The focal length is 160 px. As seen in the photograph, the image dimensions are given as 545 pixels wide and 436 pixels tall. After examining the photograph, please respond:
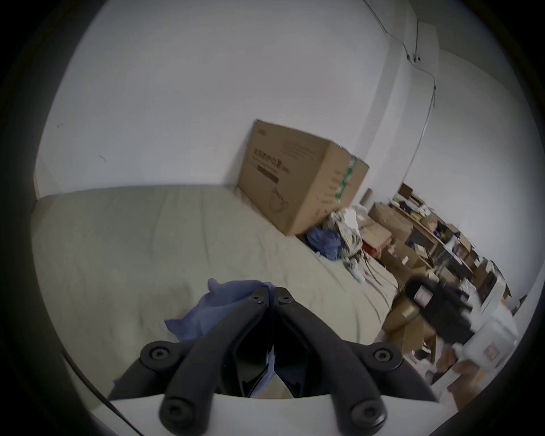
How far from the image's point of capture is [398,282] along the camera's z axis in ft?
2.73

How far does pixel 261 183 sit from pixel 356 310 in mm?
811

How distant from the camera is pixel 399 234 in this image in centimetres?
125.0

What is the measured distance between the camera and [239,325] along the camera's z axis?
64 millimetres

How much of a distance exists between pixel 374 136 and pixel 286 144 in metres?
1.63

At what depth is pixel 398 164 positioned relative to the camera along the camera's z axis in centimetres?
203.8

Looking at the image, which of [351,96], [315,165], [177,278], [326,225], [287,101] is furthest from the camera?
[351,96]

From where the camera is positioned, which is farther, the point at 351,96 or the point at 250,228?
the point at 351,96

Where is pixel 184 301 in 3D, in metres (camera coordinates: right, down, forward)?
(-0.236, 0.219, 0.349)

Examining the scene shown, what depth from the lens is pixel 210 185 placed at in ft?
3.27

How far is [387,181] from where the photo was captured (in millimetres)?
2196

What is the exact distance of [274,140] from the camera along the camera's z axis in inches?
32.08

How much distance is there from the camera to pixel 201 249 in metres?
0.53

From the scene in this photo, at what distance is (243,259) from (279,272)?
14.0cm

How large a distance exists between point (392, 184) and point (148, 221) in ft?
9.92

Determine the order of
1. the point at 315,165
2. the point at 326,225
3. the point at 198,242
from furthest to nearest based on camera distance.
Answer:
the point at 326,225
the point at 315,165
the point at 198,242

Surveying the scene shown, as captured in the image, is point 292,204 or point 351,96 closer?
point 292,204

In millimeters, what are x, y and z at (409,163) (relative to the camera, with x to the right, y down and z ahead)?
(2277, -925, 1950)

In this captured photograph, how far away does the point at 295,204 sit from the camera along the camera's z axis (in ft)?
2.44

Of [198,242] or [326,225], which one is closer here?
[198,242]

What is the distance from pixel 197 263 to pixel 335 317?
19.58 inches

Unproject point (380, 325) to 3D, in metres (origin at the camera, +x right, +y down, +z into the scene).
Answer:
(0.432, 0.431, 0.455)

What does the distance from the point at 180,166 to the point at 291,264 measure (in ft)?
2.73
